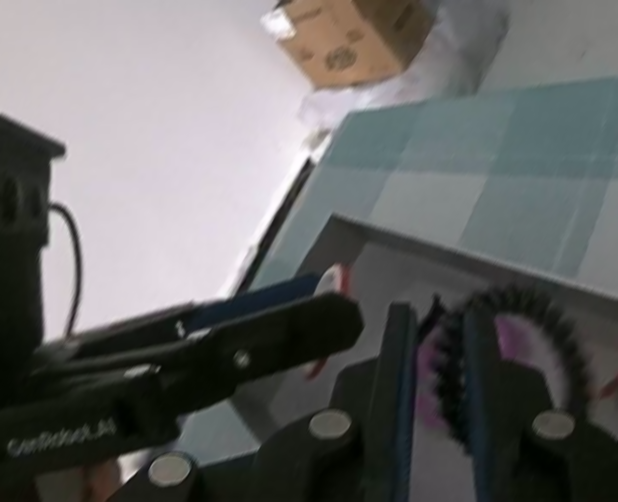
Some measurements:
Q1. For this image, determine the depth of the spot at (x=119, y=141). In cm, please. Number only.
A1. 97.4

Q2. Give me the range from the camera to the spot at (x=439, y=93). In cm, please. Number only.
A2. 91.4

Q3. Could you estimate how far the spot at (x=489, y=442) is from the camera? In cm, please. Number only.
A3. 7.8

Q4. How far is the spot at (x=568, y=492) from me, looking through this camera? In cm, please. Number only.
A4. 6.4

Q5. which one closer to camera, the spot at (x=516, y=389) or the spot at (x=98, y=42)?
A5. spot at (x=516, y=389)

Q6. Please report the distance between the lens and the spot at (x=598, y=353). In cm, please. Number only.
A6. 16.0

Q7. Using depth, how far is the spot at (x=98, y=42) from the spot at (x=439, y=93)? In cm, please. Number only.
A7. 67.3

